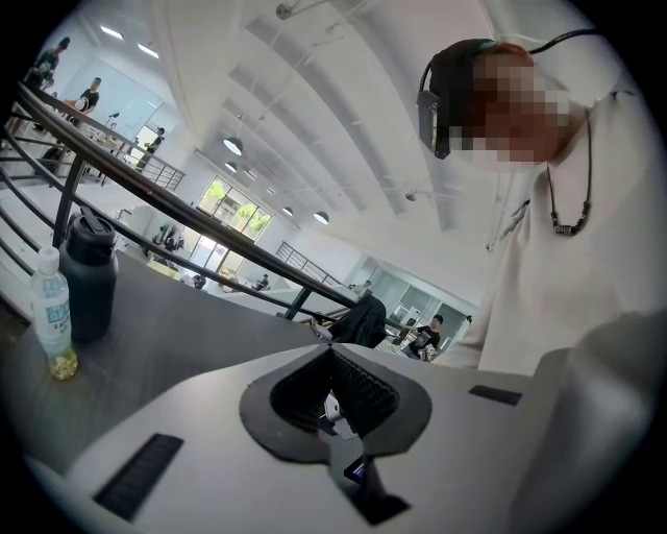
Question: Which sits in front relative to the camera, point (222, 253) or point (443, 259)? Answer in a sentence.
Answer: Pretty sure it's point (443, 259).

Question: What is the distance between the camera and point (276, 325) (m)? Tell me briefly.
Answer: Maybe 0.74 m.

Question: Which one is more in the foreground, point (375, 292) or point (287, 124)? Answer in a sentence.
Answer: Pretty sure it's point (287, 124).

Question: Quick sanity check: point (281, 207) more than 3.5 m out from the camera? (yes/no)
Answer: Yes.

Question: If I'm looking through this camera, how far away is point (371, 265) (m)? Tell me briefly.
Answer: Roughly 5.31 m.

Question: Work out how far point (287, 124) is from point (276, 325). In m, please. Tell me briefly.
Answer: Somewhere around 4.12 m.

